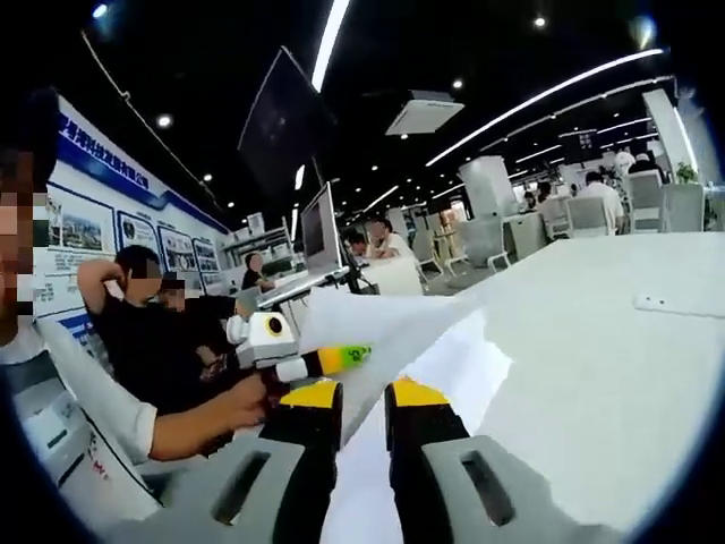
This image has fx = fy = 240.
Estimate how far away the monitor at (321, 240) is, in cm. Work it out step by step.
Physical span ≈ 23.5 cm
Opposite edges: (316, 196), (324, 266)
Span in the image = √((324 − 316)² + (266 − 196)²) = 70 px
Depth = focal length × physical span / span in the image = 240 × 23.5 / 70 = 80.6 cm
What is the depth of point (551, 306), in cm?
32.5
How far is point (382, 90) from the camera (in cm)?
242.2
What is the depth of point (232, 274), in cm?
412.8
